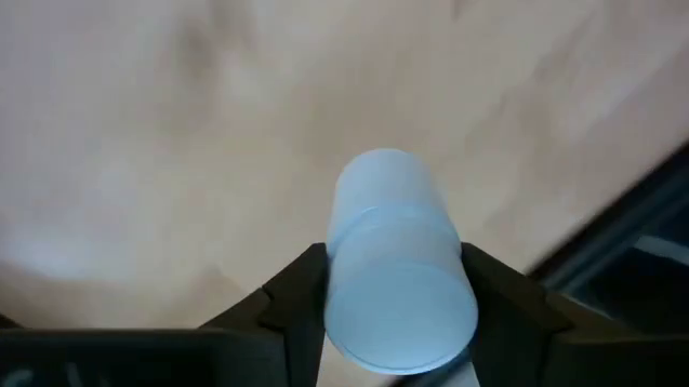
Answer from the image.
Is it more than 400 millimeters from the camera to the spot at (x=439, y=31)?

No

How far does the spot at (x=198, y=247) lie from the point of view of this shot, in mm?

Roughly 184 millimeters

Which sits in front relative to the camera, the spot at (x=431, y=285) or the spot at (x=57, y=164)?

The spot at (x=431, y=285)

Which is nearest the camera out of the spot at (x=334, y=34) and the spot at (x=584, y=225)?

The spot at (x=334, y=34)

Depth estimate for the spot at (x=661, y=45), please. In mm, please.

Roughly 172 millimeters

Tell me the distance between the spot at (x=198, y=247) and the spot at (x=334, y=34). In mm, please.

Roughly 127 millimeters

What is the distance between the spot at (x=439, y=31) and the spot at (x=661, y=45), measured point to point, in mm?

Roughly 113 millimeters

